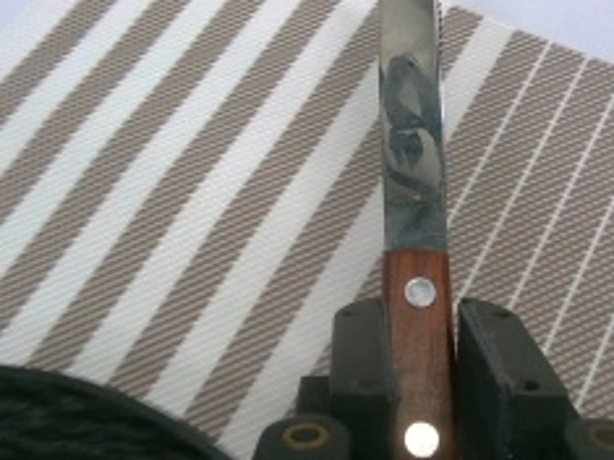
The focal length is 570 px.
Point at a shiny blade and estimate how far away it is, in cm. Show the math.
Position in the image: (411, 124)
Endpoints: (383, 126), (443, 124)
Span in the image = √((443 − 383)² + (126 − 124)²) = 60 px
True span ≈ 1.3 cm
Depth = focal length × true span / span in the image = 570 × 1.3 / 60 = 12.3 cm
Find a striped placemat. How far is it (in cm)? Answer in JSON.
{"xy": [113, 228], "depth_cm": 16.5}
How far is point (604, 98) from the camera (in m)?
0.175
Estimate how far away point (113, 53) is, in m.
0.187
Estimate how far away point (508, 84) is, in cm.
17.8
